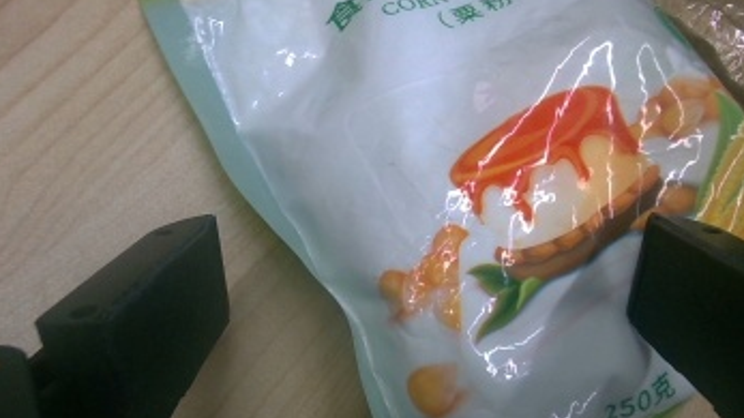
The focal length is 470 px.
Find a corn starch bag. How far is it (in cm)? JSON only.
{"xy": [457, 136], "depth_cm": 8.8}
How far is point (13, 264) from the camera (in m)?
0.094
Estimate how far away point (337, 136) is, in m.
0.100
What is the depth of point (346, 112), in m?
0.102
